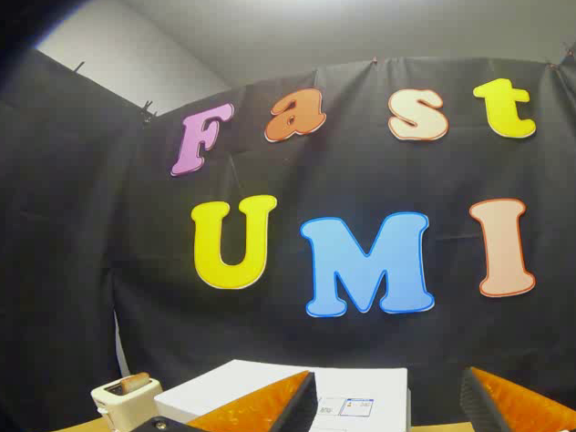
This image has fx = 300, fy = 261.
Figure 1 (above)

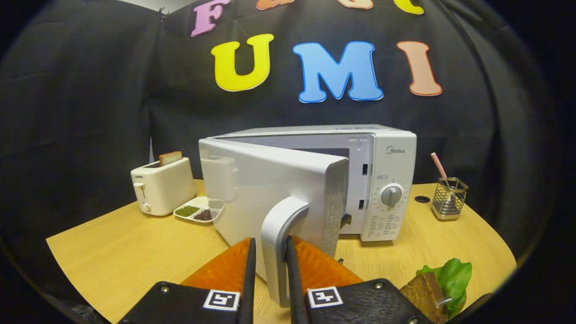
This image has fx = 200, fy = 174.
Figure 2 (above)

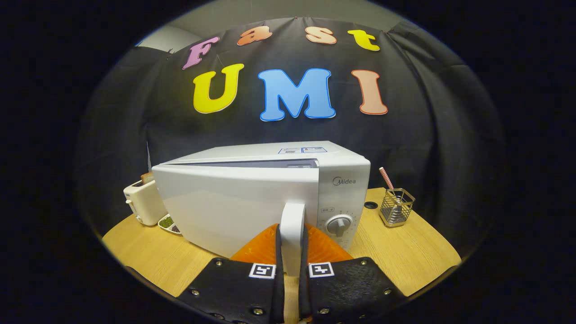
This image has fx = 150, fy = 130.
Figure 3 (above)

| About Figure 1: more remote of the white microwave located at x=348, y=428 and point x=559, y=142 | point x=559, y=142 |
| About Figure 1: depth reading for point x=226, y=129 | 110.2 centimetres |
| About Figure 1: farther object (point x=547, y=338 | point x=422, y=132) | point x=422, y=132 |
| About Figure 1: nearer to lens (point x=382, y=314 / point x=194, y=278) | point x=382, y=314 |
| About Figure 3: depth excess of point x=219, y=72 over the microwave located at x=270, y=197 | 41.9 centimetres |
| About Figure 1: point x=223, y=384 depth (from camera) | 49.9 centimetres |
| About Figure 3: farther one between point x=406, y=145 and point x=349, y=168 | point x=406, y=145 |
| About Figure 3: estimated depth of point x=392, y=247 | 24.4 centimetres |
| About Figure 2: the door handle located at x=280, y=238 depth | 12.9 centimetres |
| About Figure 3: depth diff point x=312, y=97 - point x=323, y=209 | 37.4 centimetres |
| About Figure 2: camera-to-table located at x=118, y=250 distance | 28.2 centimetres |
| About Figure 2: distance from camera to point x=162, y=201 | 48.9 centimetres |
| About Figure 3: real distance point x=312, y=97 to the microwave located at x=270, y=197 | 58.9 centimetres |
